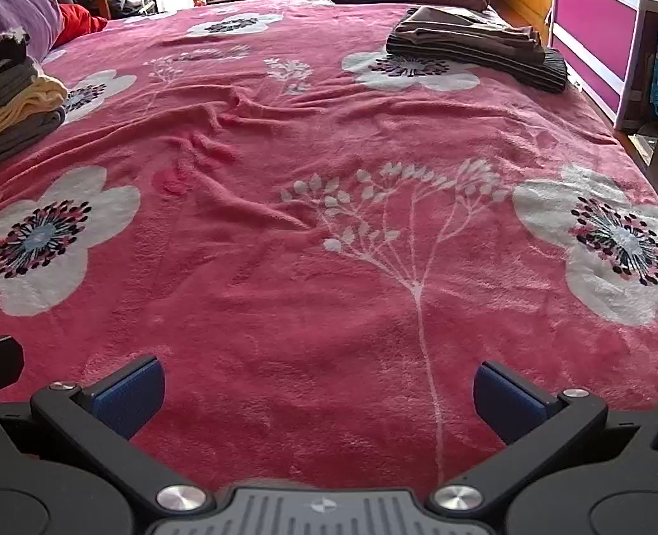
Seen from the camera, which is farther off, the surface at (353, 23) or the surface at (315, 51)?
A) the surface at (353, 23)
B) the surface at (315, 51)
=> A
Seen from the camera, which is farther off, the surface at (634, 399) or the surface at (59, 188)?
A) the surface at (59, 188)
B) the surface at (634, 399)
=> A
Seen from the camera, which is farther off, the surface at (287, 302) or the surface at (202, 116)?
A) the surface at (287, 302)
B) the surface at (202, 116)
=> B
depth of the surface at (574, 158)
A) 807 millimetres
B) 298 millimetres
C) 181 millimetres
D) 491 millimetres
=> D
